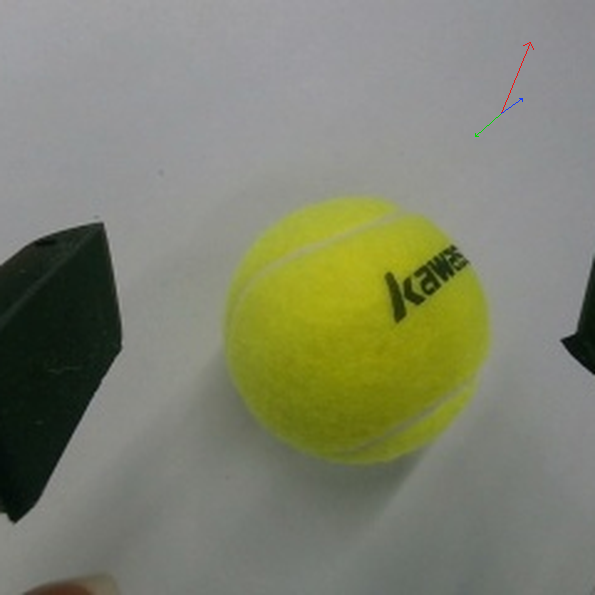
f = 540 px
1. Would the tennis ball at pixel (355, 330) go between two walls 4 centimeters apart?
No
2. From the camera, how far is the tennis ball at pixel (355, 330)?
10.7 centimeters
